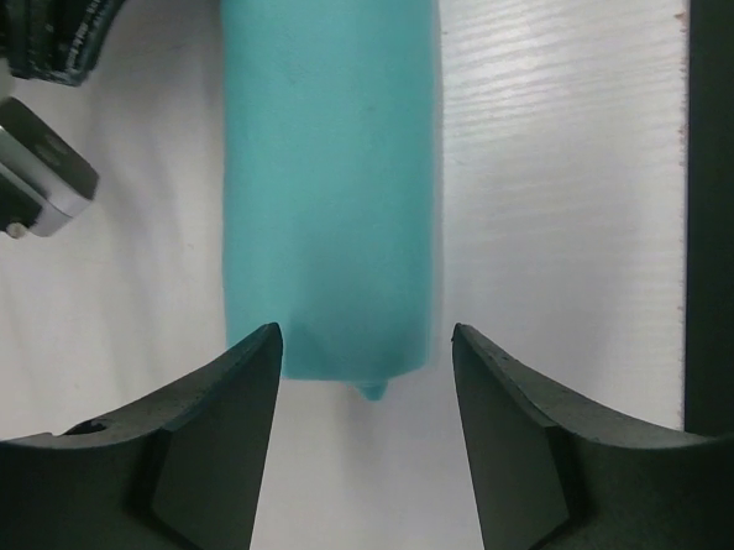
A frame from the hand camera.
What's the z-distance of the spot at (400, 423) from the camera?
Roughly 8.7 inches
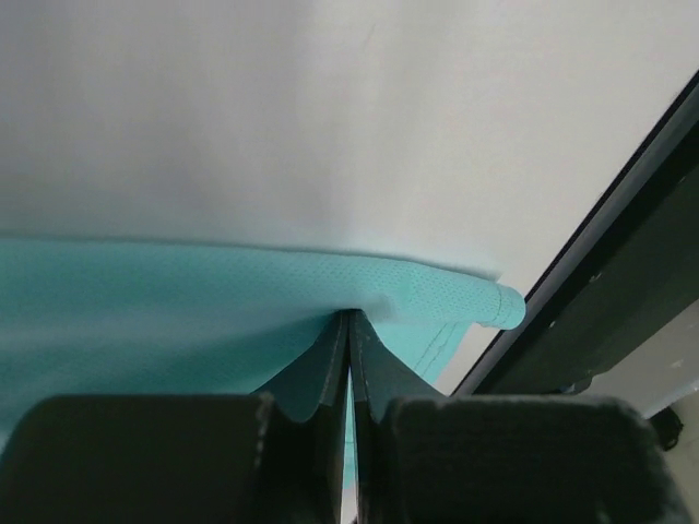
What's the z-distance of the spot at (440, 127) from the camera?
Roughly 4.0 inches
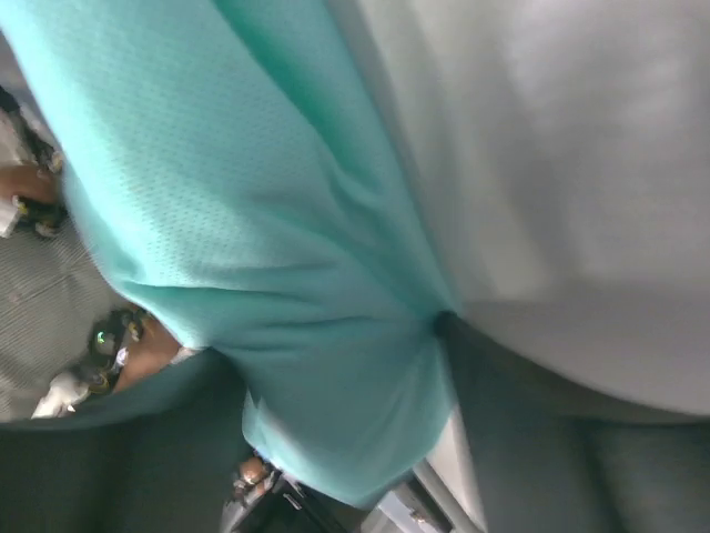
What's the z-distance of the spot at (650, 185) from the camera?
Roughly 2.9 inches
